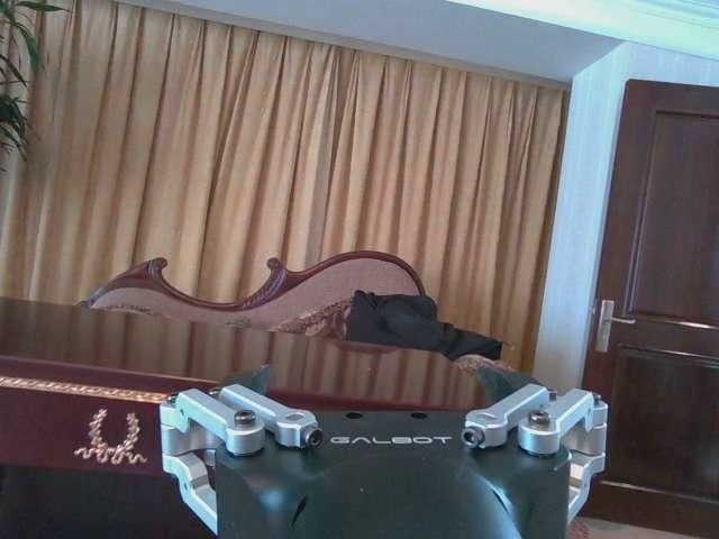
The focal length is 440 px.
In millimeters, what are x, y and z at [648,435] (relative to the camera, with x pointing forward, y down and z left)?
(1968, 739, -1333)

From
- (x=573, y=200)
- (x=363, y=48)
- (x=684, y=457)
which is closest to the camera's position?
(x=684, y=457)

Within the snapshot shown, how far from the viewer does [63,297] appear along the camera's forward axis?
2.585m

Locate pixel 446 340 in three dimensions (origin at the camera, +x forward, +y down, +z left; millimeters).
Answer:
(1552, 243, -326)

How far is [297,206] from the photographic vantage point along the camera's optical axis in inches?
108.58

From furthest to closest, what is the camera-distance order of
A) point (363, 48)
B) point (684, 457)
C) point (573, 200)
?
point (363, 48), point (573, 200), point (684, 457)

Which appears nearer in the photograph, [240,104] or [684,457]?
[684,457]

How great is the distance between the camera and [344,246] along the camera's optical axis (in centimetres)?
279.3

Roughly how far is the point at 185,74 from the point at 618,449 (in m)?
3.084

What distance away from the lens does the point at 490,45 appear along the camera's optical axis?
234.3 cm

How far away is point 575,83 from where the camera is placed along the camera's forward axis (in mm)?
2485

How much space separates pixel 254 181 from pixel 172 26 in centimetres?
105.4

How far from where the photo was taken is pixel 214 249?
273.1cm

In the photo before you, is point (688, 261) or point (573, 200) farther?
point (573, 200)

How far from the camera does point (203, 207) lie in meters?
2.646

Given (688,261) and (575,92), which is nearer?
(688,261)

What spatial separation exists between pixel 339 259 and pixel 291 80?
4.185 ft

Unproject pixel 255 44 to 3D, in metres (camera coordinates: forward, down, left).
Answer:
(2.709, -1.414, 0.611)

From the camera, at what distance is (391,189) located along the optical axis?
2850 mm

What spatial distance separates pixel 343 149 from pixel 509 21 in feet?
3.823

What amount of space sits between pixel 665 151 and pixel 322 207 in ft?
5.936

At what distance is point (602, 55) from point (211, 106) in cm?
219.4

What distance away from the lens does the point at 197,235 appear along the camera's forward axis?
8.691 ft
